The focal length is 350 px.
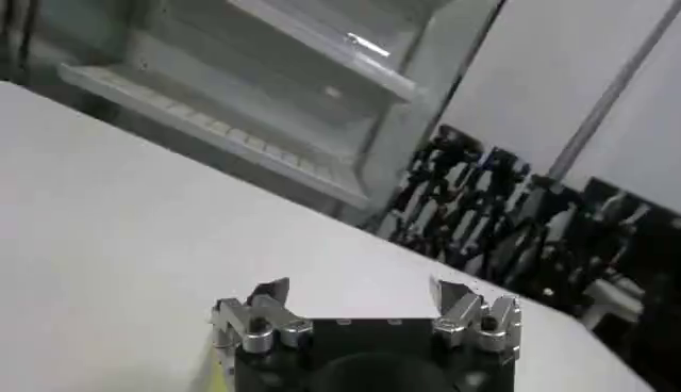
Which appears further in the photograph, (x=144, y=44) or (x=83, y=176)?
(x=144, y=44)

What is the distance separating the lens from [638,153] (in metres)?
1.905

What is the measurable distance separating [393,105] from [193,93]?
0.726 metres

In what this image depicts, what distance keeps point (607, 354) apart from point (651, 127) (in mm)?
1755

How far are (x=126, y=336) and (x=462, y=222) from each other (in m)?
1.316

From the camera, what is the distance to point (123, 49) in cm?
116.7

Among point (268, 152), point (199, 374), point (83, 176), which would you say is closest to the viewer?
point (199, 374)

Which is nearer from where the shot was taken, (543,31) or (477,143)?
(477,143)

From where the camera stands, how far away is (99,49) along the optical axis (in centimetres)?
103.8

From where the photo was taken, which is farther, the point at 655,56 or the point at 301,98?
the point at 655,56

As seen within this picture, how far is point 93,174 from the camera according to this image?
1.290 feet

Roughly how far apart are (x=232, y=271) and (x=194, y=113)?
0.839 m

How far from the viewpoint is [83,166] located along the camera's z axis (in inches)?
15.62

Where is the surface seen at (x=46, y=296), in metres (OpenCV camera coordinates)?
(-0.199, 0.065, 0.234)

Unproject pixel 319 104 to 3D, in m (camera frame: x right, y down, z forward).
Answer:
(-0.084, -0.367, 1.350)

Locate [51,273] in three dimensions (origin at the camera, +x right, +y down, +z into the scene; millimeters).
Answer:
(-211, 53, 253)

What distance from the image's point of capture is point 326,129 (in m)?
1.389

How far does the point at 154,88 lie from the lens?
107.9 centimetres

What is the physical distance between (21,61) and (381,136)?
0.996m

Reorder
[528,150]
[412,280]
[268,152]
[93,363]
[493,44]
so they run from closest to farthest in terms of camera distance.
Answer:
[93,363]
[412,280]
[268,152]
[493,44]
[528,150]

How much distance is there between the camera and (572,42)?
164.6 cm

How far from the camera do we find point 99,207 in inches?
13.64

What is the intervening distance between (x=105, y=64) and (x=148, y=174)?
877mm
